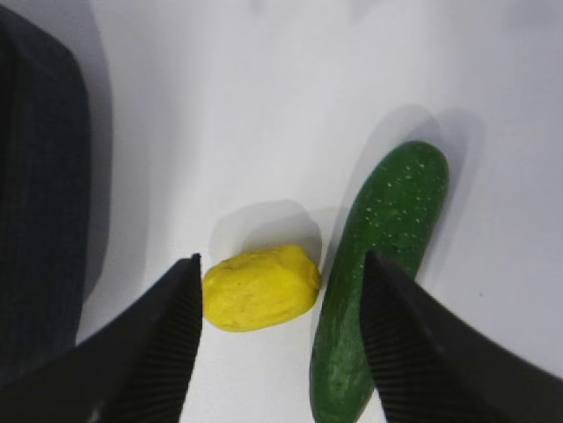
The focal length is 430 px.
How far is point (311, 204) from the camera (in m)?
0.278
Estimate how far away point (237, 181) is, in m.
0.287
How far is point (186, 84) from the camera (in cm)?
28.6
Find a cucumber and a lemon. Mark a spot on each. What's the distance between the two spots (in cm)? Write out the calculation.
Cucumber: pixel (398, 204), depth ≈ 23.1 cm
Lemon: pixel (257, 290), depth ≈ 25.0 cm
Offset across the image ≈ 9.1 cm
Depth offset = 25.0 - 23.1 = 1.9 cm
Straight-line distance = sqrt(offset across the image^2 + depth offset^2) = sqrt(9.1^2 + 1.9^2) = 9.3 cm
